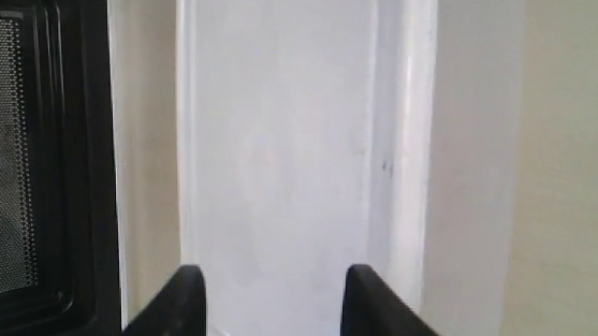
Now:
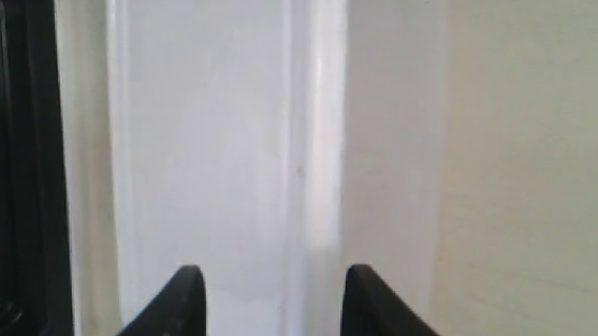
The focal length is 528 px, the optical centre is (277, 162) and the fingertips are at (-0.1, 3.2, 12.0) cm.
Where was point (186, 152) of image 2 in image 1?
[256, 149]
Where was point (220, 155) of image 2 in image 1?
[294, 151]
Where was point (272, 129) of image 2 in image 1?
[353, 127]
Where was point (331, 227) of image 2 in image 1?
[417, 223]
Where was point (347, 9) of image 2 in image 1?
[438, 9]
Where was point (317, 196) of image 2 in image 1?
[403, 193]
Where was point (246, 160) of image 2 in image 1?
[323, 157]
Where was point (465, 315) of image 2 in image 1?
[538, 313]
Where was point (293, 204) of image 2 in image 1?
[377, 199]
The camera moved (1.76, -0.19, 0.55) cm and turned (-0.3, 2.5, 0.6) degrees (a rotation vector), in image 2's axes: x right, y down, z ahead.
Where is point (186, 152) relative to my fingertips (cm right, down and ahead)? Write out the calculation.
In image 1: (256, 149)
Lens distortion: small
Corrected for the turn = (256, 149) rotated by (0.3, -2.5, -0.6) degrees = (233, 147)
Shift in x = 233 - 186 = 47 px
Pixels from centre = 233 - 277 = -44 px
Depth = (focal length * move right - pixels from centre * move ahead) / shift = (528 * 1.76 - (-44) * 0.55) / 47 = (929.28 - (-24.2)) / 47 = 953.48 / 47 = 20.3 cm
Right of the camera = (x - centre x) * depth / focal length = (186 - 277) * 20.3 / 528 = -3.5 cm
Down from the camera = (y - centre y) * depth / focal length = (152 - 162) * 20.3 / 528 = -0.4 cm
From the fingertips = (right, down, depth) - fingertips = (-3.5, -0.4, 20.3) - (-0.1, 3.2, 12.0) = (-3.4, -3.6, 8.3) cm
Would the fingertips close on that exact spot? no
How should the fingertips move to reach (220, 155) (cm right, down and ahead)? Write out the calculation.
In image 1: (294, 151)
Lens distortion: small
Corrected for the turn = (294, 151) rotated by (0.3, -2.5, -0.6) degrees = (271, 148)
Shift in x = 271 - 220 = 51 px
Pixels from centre = 271 - 277 = -6 px
Depth = (focal length * move right - pixels from centre * move ahead) / shift = (528 * 1.76 - (-6) * 0.55) / 51 = (929.28 - (-3.3)) / 51 = 932.58 / 51 = 18.3 cm
Right of the camera = (x - centre x) * depth / focal length = (220 - 277) * 18.3 / 528 = -2.0 cm
Down from the camera = (y - centre y) * depth / focal length = (155 - 162) * 18.3 / 528 = -0.2 cm
From the fingertips = (right, down, depth) - fingertips = (-2.0, -0.2, 18.3) - (-0.1, 3.2, 12.0) = (-1.9, -3.4, 6.3) cm
Would the fingertips close on that exact spot? no
